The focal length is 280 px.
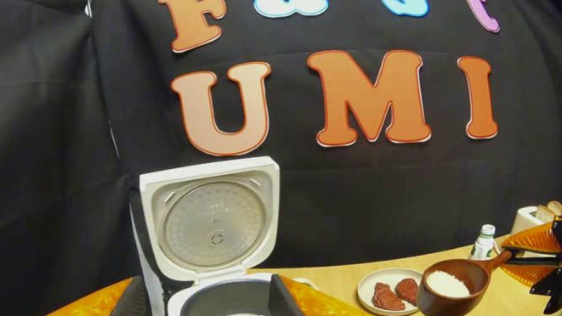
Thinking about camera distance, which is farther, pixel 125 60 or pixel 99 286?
pixel 125 60

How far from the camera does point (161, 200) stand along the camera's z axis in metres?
0.392

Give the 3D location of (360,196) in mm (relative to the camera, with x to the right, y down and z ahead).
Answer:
(244, 126, 795)

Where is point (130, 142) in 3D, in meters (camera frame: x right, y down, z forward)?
(-0.551, -0.073, 0.893)

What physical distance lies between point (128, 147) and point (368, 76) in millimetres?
870

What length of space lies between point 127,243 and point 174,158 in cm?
41.9

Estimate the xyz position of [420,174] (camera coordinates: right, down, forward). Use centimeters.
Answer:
(43.4, 4.8, 75.4)

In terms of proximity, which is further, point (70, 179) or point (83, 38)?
point (83, 38)

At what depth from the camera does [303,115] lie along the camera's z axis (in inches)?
31.21

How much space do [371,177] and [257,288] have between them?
1.591ft

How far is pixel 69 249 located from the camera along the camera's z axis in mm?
562

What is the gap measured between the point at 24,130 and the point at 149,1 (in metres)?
0.729

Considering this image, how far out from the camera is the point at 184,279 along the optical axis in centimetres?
45.3

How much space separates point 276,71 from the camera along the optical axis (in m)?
0.786

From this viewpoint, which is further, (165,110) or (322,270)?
(165,110)

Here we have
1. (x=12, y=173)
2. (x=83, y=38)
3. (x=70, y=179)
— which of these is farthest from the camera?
(x=83, y=38)

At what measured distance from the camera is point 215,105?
0.832 metres

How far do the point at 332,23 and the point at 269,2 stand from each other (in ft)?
0.712

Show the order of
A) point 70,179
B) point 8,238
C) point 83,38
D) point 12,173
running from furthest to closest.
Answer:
point 83,38, point 70,179, point 12,173, point 8,238

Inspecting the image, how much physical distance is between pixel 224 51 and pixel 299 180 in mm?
516

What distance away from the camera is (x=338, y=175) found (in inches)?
31.40

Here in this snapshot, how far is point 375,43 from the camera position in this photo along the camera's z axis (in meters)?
0.723

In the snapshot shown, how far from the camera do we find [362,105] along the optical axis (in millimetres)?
755
